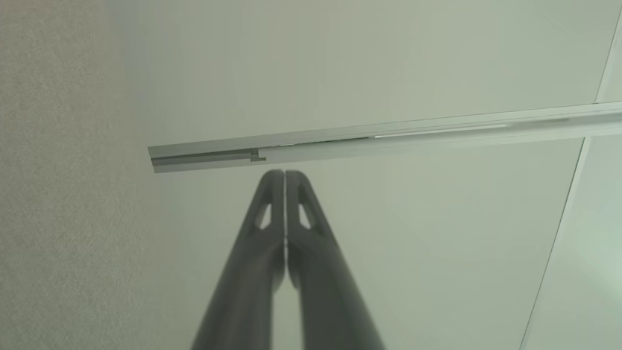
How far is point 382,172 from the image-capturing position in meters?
0.863

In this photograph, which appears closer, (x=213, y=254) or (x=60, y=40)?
(x=60, y=40)

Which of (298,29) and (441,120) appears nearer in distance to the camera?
(298,29)

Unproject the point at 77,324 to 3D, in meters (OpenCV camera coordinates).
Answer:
(-0.165, 0.106, 0.251)

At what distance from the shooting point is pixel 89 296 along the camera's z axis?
0.267m

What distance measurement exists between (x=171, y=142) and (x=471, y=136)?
0.671 meters

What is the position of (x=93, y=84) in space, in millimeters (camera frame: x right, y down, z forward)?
(-188, -78, 300)

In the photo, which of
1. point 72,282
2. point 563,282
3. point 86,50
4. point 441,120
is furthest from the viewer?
point 563,282

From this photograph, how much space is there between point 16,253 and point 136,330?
0.171 meters

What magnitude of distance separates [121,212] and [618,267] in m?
1.336

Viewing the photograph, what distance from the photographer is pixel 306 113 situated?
2.534ft

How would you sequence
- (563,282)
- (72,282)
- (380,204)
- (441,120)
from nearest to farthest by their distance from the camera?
(72,282)
(441,120)
(380,204)
(563,282)

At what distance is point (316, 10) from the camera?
674 millimetres

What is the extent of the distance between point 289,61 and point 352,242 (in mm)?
483

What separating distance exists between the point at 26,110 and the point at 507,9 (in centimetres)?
81.3

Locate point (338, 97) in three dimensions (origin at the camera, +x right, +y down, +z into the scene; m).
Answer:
(0.059, -0.163, 0.763)

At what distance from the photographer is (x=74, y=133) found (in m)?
0.265

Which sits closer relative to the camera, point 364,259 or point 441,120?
point 441,120

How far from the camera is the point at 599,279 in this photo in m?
1.107

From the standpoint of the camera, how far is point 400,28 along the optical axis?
710 mm

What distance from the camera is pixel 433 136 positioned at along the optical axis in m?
0.836

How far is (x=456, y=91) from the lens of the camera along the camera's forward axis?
0.789 m

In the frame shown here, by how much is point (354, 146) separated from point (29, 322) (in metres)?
0.690
